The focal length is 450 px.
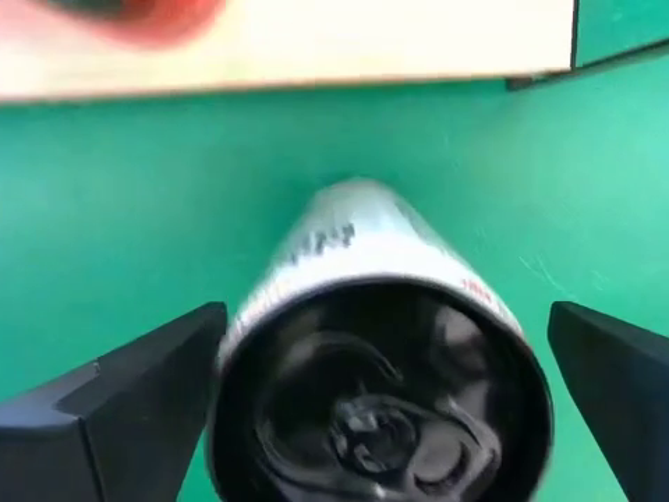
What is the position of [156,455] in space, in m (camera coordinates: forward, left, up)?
(0.077, 0.030, -0.034)

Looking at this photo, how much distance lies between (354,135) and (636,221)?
0.483ft

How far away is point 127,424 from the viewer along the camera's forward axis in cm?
6.9

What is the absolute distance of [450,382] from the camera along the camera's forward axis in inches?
3.29

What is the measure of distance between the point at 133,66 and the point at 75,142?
2.94 inches

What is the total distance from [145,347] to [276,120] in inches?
6.13

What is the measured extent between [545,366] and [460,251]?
0.260 ft

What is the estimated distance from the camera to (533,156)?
0.700ft

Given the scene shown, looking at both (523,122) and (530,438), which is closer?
(530,438)

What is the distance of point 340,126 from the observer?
0.702ft

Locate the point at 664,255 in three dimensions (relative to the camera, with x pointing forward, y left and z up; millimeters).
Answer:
(221, -169, -2)

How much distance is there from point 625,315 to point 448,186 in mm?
118

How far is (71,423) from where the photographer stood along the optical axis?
0.190 feet

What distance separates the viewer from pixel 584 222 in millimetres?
219

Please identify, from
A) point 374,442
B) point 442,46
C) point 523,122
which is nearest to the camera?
point 374,442

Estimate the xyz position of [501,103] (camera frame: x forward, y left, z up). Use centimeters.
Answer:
(20.9, -7.9, 6.9)

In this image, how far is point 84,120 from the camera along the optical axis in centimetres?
21.9

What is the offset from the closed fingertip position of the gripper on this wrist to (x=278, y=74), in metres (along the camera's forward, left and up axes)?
(0.058, 0.037, 0.083)

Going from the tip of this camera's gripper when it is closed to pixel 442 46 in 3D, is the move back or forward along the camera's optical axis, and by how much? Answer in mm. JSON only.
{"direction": "forward", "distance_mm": 53}

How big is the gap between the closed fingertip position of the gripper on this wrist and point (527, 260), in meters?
0.142

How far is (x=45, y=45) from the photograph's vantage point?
16.8cm

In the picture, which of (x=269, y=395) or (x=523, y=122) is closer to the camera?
(x=269, y=395)

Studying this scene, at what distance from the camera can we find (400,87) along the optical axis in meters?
0.209

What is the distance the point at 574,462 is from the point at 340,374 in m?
0.233

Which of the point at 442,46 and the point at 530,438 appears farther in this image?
the point at 442,46

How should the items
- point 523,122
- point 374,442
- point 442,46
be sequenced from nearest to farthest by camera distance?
1. point 374,442
2. point 442,46
3. point 523,122

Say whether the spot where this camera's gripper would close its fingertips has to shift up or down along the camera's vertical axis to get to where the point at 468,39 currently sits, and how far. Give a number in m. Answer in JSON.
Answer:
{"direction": "up", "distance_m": 0.095}
